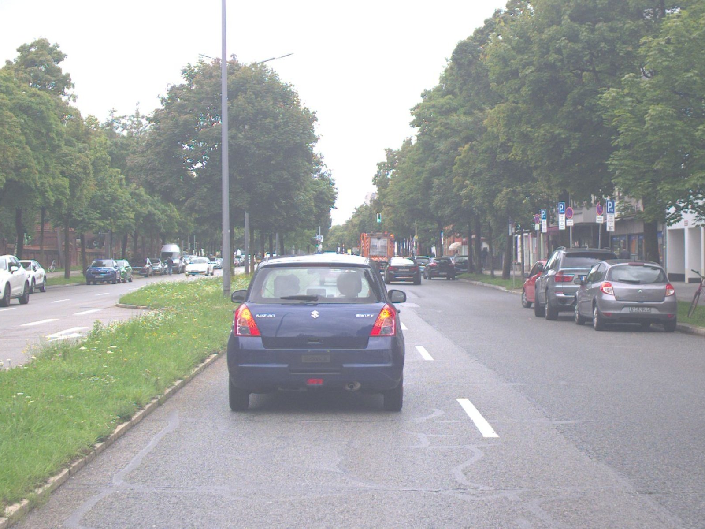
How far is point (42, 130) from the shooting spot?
71.7m

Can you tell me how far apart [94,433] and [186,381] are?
5034 mm

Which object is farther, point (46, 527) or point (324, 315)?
point (324, 315)

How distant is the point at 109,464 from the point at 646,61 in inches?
1159

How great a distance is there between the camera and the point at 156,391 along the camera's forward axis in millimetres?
14564

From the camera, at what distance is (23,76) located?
2874 inches

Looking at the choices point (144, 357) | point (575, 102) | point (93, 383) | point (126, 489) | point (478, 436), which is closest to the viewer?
point (126, 489)

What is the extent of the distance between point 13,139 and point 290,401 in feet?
190

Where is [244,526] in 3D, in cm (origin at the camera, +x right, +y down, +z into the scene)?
(-60, 145, 843)

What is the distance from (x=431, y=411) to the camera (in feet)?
48.7

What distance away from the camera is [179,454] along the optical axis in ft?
37.8

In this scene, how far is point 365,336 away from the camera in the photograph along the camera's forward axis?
13591 millimetres

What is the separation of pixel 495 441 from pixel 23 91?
63.3m

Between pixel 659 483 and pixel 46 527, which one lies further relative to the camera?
pixel 659 483

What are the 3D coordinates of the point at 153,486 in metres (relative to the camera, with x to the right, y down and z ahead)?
(-1.31, 1.45, 9.92)

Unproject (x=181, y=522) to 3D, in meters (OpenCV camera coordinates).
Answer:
(-0.98, 1.47, 8.64)

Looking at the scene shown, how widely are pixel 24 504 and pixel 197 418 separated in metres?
5.60

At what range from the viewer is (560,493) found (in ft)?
31.8

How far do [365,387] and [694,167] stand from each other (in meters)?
23.0

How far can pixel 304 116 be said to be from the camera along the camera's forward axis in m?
56.7

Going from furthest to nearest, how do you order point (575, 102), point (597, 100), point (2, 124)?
point (2, 124) → point (575, 102) → point (597, 100)

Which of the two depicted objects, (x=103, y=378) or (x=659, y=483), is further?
(x=103, y=378)

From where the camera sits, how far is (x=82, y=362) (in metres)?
16.9
